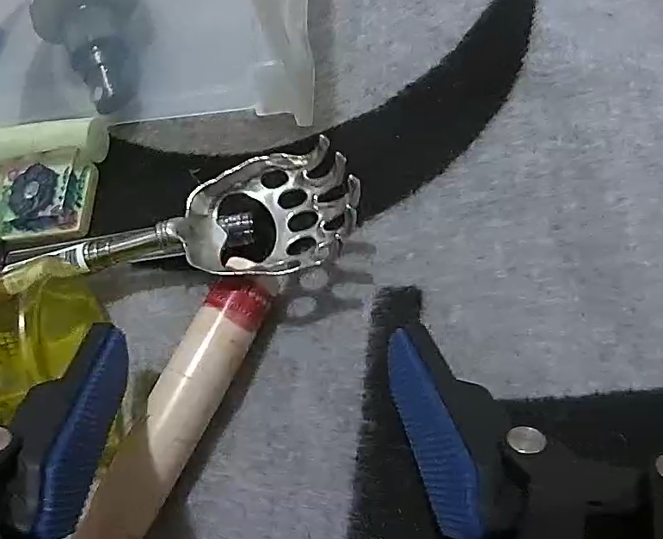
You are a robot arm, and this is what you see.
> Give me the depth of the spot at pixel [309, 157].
133 mm
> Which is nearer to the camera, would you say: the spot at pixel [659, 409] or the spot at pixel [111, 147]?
the spot at pixel [659, 409]
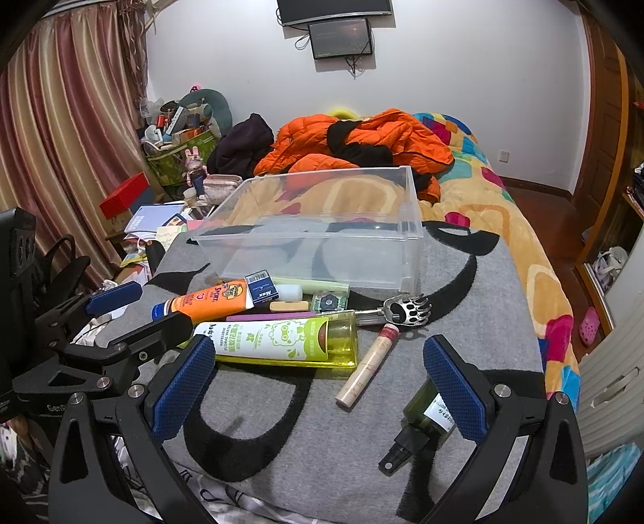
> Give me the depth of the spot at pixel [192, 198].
1080 mm
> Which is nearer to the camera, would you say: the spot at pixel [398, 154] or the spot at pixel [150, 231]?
the spot at pixel [398, 154]
